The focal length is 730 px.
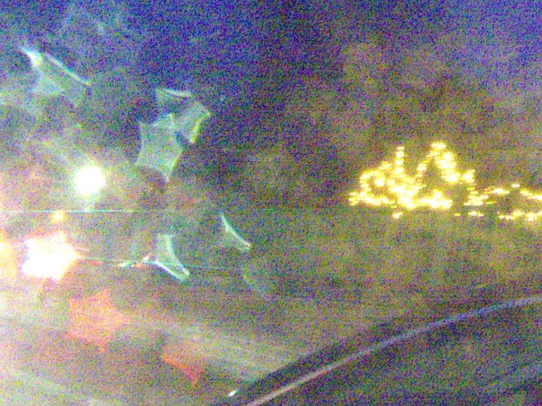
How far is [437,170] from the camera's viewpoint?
18.1 metres

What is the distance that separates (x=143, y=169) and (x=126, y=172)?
1.24 meters

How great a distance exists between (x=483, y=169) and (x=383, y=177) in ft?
8.45

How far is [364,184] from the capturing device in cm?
1960

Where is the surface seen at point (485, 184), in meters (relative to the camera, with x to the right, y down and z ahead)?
(5.33, -0.53, 17.87)

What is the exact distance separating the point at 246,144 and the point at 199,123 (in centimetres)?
388

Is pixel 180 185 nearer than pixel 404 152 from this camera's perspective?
No

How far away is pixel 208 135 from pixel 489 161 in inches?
952

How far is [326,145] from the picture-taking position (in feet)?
105

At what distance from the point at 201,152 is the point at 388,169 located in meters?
22.9

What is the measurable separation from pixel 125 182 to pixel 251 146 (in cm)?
1834

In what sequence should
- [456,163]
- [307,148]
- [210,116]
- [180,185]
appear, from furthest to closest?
1. [210,116]
2. [307,148]
3. [180,185]
4. [456,163]

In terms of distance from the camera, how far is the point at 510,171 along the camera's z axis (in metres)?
18.1

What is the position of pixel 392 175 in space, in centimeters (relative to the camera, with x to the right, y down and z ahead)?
(305, -70, 1849)

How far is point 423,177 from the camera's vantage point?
18.1m

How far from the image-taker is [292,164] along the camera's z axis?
118 ft

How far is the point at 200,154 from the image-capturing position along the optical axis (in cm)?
4114

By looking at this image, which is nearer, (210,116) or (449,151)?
(449,151)

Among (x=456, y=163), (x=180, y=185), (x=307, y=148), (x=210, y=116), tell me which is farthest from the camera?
(x=210, y=116)

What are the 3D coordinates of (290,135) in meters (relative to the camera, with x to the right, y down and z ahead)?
(1.06, -3.05, 35.90)

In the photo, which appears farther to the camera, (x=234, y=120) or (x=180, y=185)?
(x=234, y=120)

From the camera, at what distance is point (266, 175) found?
36.4 metres

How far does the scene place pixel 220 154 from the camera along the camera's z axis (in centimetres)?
3475
